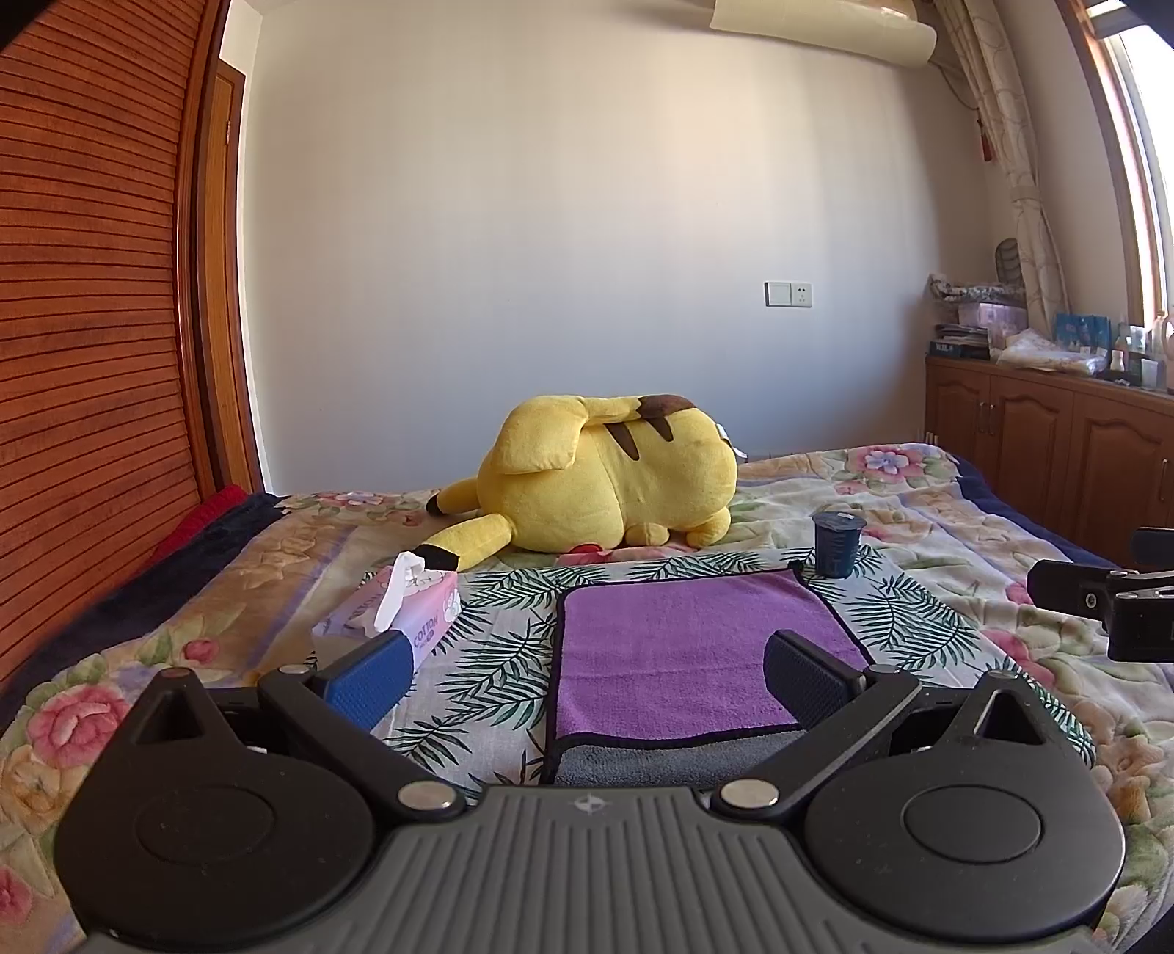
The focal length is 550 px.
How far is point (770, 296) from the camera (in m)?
1.680
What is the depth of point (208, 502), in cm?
77.3
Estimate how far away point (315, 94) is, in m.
1.366
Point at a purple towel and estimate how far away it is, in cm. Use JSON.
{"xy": [650, 660], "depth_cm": 47.0}
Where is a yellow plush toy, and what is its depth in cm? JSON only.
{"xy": [572, 472], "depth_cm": 75.5}
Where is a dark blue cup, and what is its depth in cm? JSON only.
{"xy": [837, 531], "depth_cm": 59.0}
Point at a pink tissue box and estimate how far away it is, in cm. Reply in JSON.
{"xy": [405, 597], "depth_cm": 49.7}
